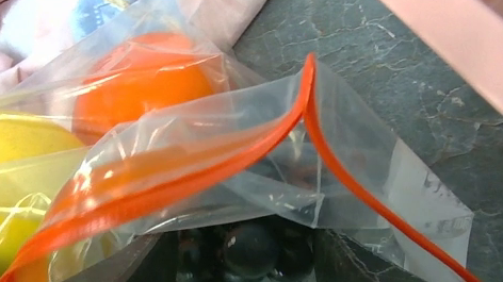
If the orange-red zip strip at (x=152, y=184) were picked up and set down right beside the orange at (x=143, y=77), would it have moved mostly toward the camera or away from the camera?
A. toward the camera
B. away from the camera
B.
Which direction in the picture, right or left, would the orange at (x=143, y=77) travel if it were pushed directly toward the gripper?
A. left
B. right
B.
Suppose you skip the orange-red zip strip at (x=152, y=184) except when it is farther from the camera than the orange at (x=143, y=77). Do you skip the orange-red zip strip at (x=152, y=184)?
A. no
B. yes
B.
